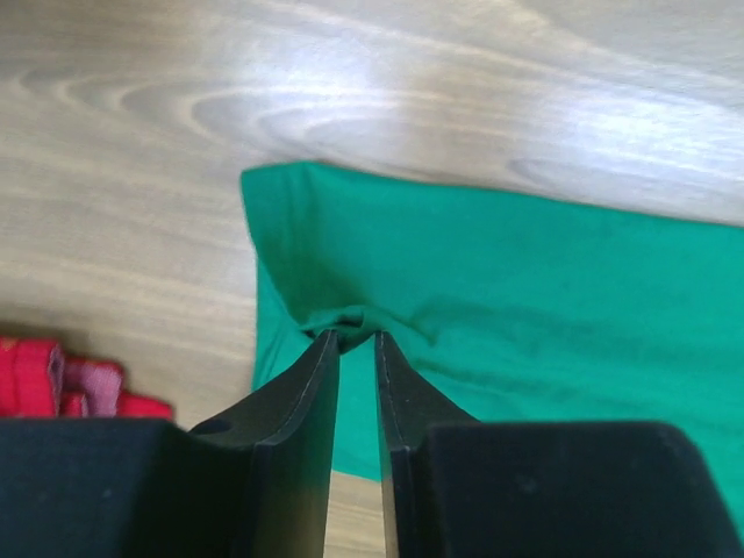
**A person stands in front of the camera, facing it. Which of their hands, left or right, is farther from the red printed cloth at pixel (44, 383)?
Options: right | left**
left

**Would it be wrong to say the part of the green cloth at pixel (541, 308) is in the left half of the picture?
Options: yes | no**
yes

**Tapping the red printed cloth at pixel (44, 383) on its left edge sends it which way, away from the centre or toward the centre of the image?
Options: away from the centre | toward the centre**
toward the centre

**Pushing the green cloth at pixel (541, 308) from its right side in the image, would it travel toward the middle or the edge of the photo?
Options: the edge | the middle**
the middle

